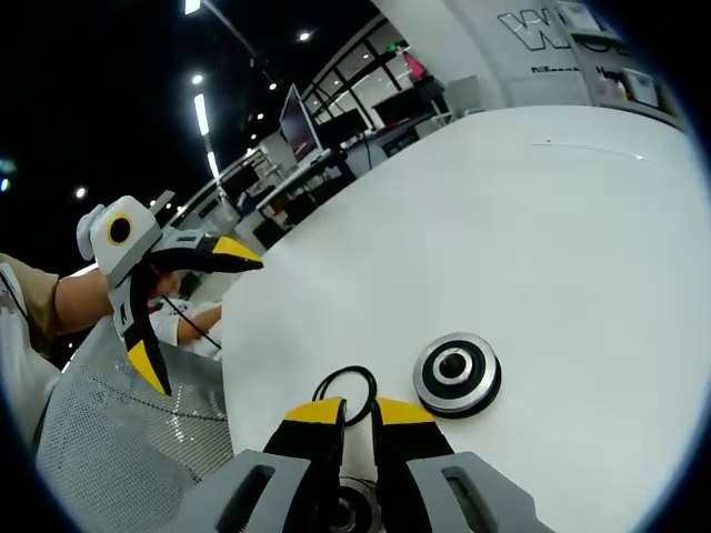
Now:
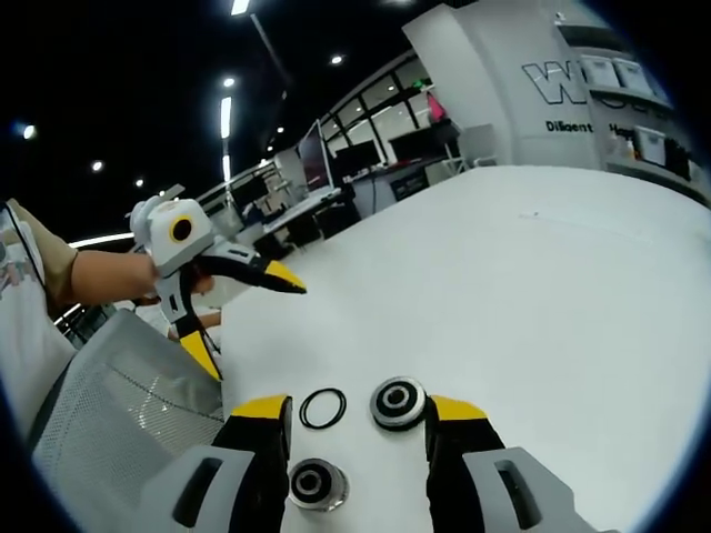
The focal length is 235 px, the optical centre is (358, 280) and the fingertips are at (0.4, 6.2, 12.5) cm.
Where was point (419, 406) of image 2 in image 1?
[490, 376]
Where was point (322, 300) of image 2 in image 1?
[319, 270]
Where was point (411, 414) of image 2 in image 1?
[481, 391]
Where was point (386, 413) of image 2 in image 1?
[440, 393]
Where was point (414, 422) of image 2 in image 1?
[485, 401]
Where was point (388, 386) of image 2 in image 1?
[437, 351]
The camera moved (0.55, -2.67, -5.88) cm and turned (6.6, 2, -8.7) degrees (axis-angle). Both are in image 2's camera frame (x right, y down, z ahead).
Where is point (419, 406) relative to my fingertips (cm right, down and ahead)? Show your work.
Match in image 1: (490, 376)
Lens distortion: too large to triangulate
Depth by eye ~ 14.2 cm
Right of the camera ~ 4.2 cm
Down from the camera ~ 8.7 cm
Offset = (right, down, depth) - fingertips = (4.2, 8.7, 14.2) - (0.4, 6.2, 12.5) = (3.8, 2.5, 1.7) cm
Between the fingers? no
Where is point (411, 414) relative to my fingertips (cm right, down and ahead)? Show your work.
Match in image 1: (481, 391)
Lens distortion: too large to triangulate
Depth by eye ~ 13.9 cm
Right of the camera ~ 3.6 cm
Down from the camera ~ 9.2 cm
Offset = (right, down, depth) - fingertips = (3.6, 9.2, 13.9) - (0.4, 6.2, 12.5) = (3.2, 3.0, 1.4) cm
Between the fingers? no
